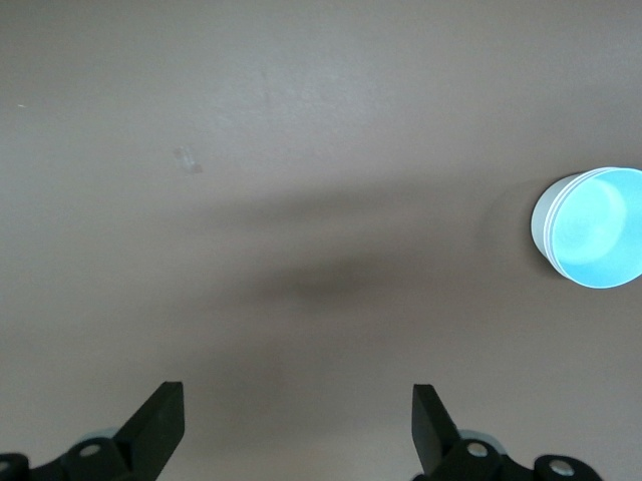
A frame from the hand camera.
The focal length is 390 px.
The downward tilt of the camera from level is 75°.
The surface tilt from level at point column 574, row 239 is 1°.
